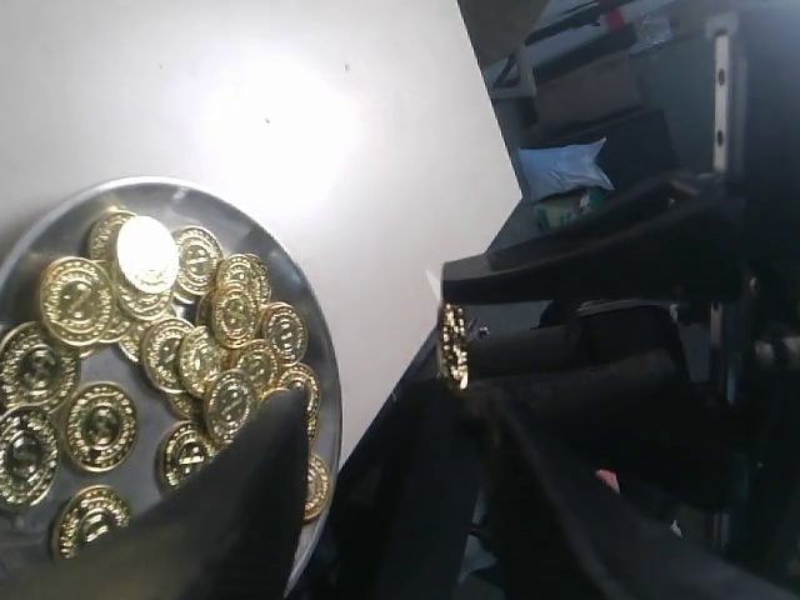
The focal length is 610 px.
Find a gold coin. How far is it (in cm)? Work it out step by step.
Position in the image: (101, 413)
Edges: (101, 383), (101, 470)
Span in the image = 470 − 383 = 87 px
Real span ≈ 3.3 cm
Distance = focal length × real span ÷ span in the image = 610 × 3.3 ÷ 87 = 23.1 cm
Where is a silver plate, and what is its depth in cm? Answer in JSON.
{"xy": [176, 203], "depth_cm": 29.6}
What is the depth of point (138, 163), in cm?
29.1
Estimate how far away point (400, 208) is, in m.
0.530
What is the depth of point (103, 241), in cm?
25.8
